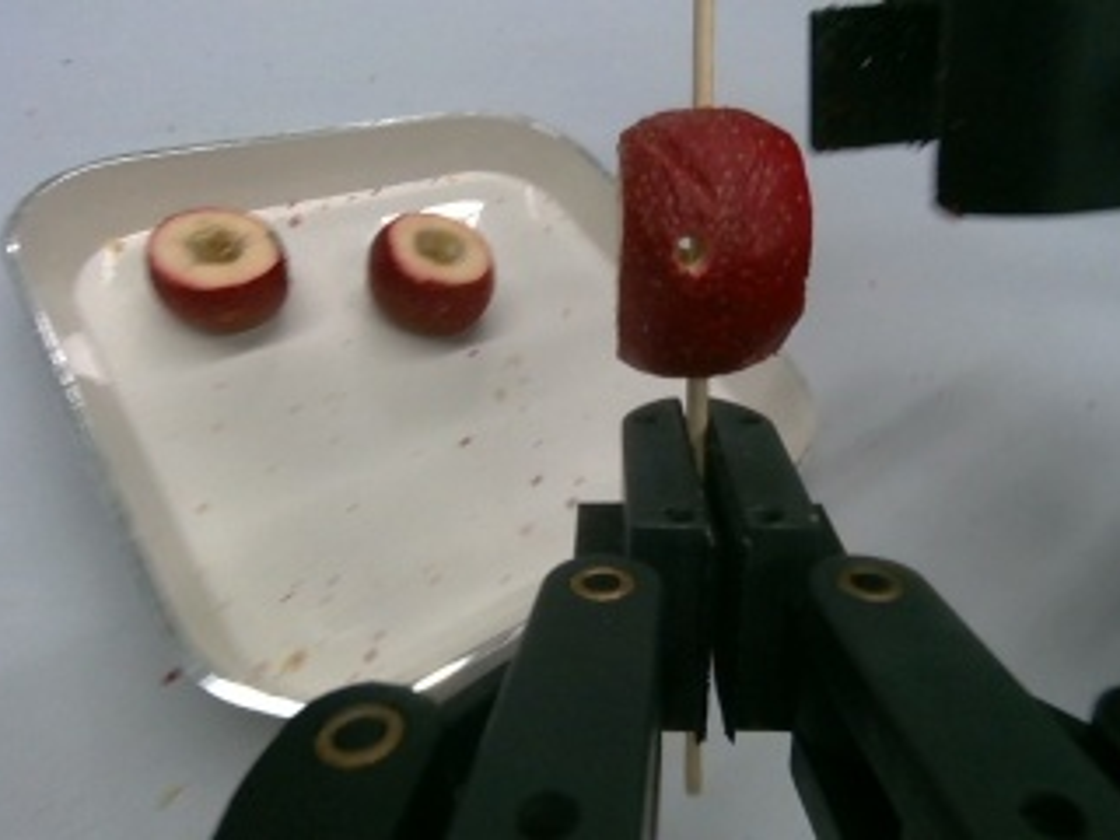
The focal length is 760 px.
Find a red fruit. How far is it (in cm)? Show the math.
Pixel: (715, 243)
Edge pixels: (711, 376), (717, 107)
Size in the image = sqrt((717 - 711)^2 + (376 - 107)^2) = 269 px
True size: about 2.9 cm
Distance from the camera = focal length * true size / size in the image = 760 * 2.9 / 269 = 8.2 cm
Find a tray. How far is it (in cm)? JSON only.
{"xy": [64, 344], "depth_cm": 15.6}
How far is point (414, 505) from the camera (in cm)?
16.3
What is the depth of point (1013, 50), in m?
0.077
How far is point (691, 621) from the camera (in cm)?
7.7
